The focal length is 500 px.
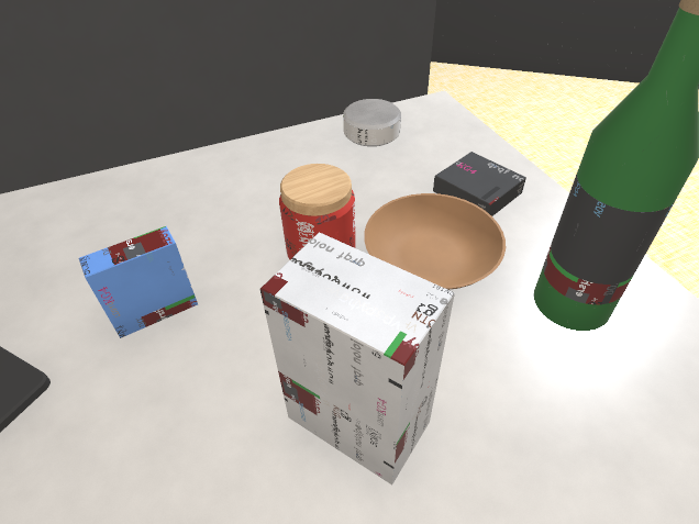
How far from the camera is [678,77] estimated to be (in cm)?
33.1

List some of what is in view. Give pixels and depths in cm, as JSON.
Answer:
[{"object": "can", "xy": [372, 122], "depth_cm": 70.8}, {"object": "box", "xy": [479, 182], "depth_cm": 61.8}, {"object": "jar", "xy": [317, 205], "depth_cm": 48.3}]

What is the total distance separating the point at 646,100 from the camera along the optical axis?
348 mm

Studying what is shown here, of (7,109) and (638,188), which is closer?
(638,188)

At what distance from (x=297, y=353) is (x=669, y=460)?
31.2 centimetres

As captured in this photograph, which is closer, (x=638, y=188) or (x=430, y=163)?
(x=638, y=188)

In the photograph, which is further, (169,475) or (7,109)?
(7,109)

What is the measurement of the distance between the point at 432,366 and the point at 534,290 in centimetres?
23.4

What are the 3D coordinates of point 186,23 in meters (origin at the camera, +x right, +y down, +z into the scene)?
(-0.223, -0.327, 0.685)

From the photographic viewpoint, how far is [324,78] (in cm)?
82.1

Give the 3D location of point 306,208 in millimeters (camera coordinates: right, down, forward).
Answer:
(-42, -52, 485)

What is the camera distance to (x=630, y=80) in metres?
2.426

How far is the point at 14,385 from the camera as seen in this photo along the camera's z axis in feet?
1.463

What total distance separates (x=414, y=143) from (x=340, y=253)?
445 millimetres

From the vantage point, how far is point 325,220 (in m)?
0.494

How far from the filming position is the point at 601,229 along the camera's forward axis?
15.93 inches

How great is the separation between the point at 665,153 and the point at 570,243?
107mm

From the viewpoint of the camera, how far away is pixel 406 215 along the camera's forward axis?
0.592 metres
